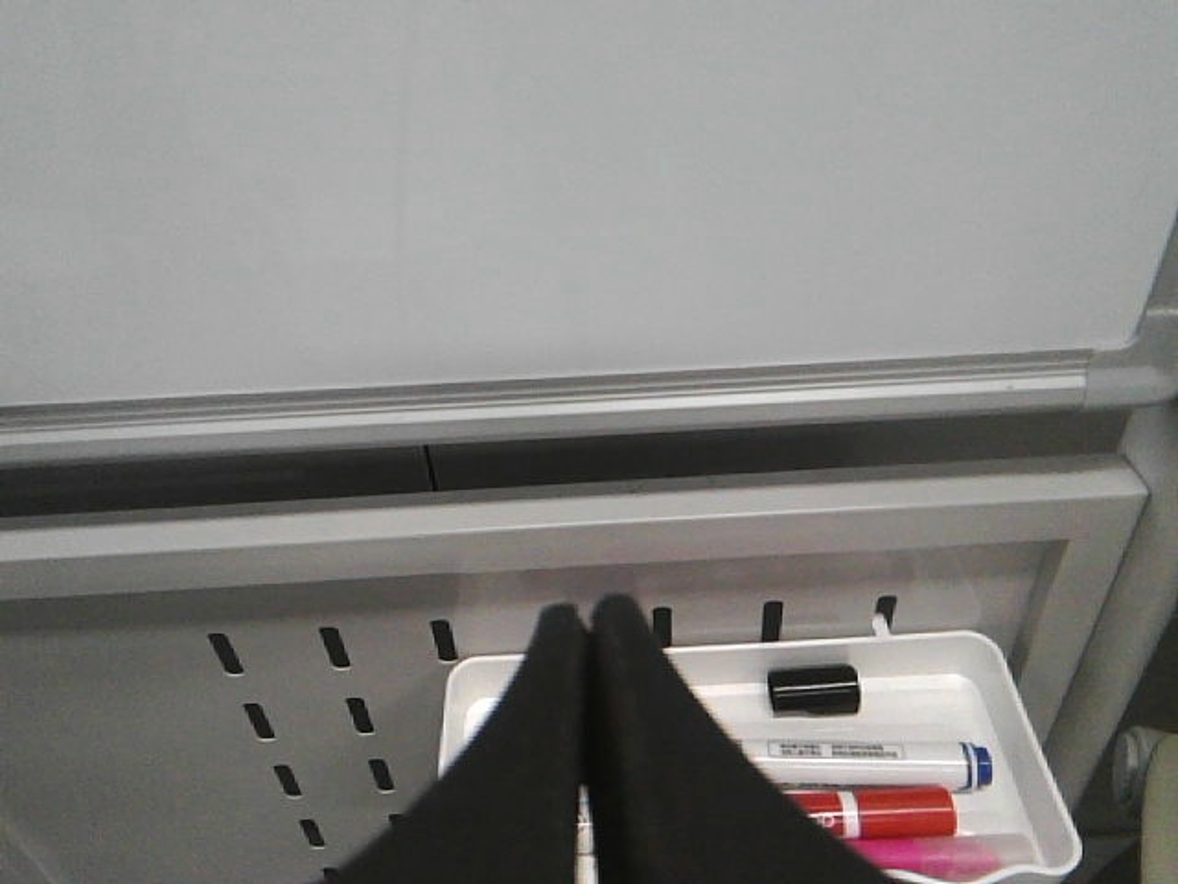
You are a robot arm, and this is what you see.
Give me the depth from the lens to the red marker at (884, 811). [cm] In camera coordinates, the red marker at (884, 811) has a depth of 29.9 centimetres.
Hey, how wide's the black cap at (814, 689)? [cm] The true width of the black cap at (814, 689) is 1.8 centimetres.
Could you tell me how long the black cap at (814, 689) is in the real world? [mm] Judging from the image, the black cap at (814, 689) is about 34 millimetres long.
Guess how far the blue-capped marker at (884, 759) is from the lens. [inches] The blue-capped marker at (884, 759) is at a depth of 12.3 inches.
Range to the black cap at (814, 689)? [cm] The black cap at (814, 689) appears at a camera distance of 33.0 centimetres.
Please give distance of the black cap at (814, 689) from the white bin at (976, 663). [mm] The estimated distance from the white bin at (976, 663) to the black cap at (814, 689) is 60 millimetres.
